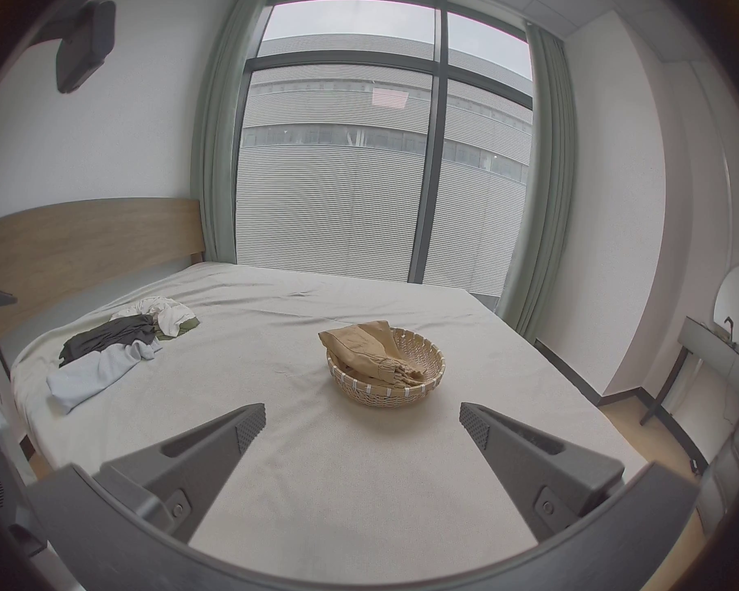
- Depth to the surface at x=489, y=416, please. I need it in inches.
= 2.9
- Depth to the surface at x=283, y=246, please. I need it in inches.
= 58.0
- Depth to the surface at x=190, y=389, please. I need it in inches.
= 14.1
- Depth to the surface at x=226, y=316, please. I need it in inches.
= 26.5
